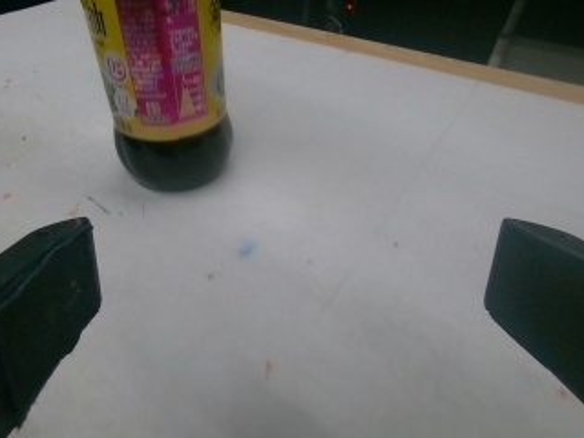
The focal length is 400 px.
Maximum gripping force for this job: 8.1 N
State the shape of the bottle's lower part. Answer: It is round and cylindrical, with a rounded bottom edge.
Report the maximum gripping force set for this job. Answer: 8.1 N
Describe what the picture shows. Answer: A dark bottle with a yellow and pink label stands on a white, lightly stained surface, with two dark gripper fingers at the left and right edges.
How much distance separates the camera from the bottle seen at (170,101)? Measure in cm. Answer in a sentence. Answer: The z-distance from the camera to the bottle seen at (170,101) is 17.7 cm.
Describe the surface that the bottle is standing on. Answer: It is a white tabletop with small coloured marks and a light brown edge.
